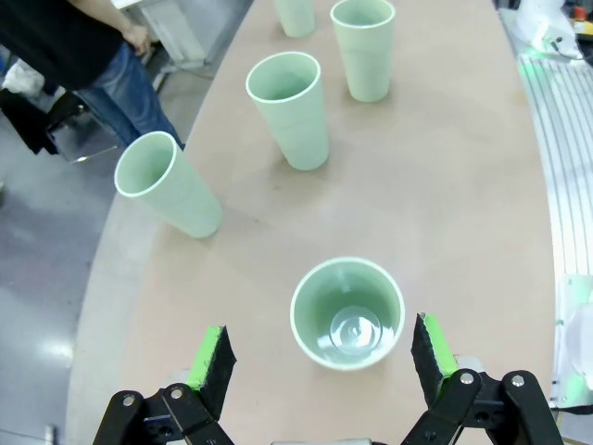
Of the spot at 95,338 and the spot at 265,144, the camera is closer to the spot at 265,144.
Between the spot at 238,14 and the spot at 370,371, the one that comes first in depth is the spot at 370,371.
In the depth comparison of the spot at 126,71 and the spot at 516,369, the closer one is the spot at 516,369.
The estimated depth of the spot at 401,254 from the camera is 41.8cm.
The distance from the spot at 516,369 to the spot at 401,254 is 21.9cm.
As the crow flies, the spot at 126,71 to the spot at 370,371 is 117.4cm.
